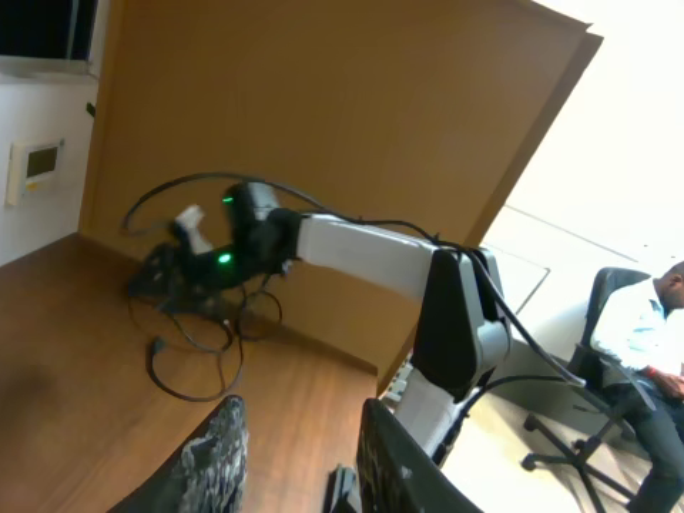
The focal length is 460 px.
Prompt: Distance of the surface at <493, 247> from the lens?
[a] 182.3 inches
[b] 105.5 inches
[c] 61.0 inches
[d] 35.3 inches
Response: b

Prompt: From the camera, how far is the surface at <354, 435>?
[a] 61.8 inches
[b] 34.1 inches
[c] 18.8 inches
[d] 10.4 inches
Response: b

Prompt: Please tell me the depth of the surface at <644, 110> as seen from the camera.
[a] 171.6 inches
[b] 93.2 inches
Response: b

